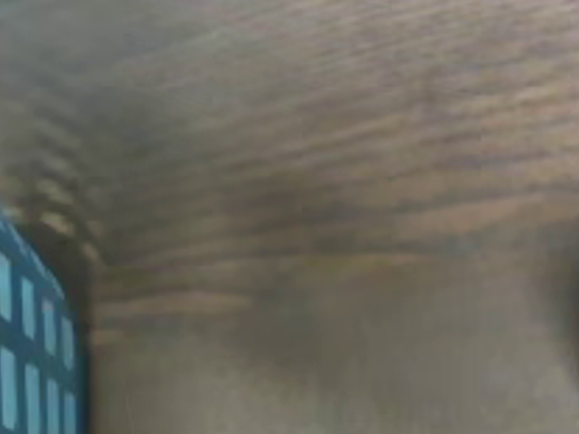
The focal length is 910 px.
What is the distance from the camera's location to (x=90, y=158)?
443 mm

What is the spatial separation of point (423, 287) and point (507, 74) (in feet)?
0.33

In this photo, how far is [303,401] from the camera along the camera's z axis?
0.38 metres

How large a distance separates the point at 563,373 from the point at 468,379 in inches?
1.37

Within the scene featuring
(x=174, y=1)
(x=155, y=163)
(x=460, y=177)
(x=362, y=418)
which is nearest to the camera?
(x=362, y=418)

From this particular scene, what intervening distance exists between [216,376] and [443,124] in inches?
5.76

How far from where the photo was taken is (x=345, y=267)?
400 mm

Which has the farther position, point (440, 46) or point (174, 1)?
point (174, 1)

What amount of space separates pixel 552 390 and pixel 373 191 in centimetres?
11.0

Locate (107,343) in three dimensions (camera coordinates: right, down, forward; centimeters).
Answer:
(-8.3, 5.7, 40.4)

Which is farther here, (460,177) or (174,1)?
(174,1)

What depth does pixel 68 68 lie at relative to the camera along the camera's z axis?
46.6 cm

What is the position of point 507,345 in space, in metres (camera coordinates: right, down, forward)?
(0.085, 0.052, 0.376)

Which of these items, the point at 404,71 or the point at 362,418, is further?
the point at 404,71

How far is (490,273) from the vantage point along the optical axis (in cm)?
38.8

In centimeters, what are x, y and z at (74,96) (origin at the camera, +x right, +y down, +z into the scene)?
(-10.9, -6.1, 45.9)

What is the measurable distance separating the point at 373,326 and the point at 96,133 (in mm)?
168

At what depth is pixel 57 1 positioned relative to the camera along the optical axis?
1.587 ft

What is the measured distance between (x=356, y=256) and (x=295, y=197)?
0.04 meters

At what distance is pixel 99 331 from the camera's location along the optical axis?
0.41m

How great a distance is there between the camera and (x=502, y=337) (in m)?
0.38

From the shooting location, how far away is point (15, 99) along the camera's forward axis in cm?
46.5

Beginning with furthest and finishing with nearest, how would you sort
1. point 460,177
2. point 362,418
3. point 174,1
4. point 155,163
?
point 174,1 → point 155,163 → point 460,177 → point 362,418
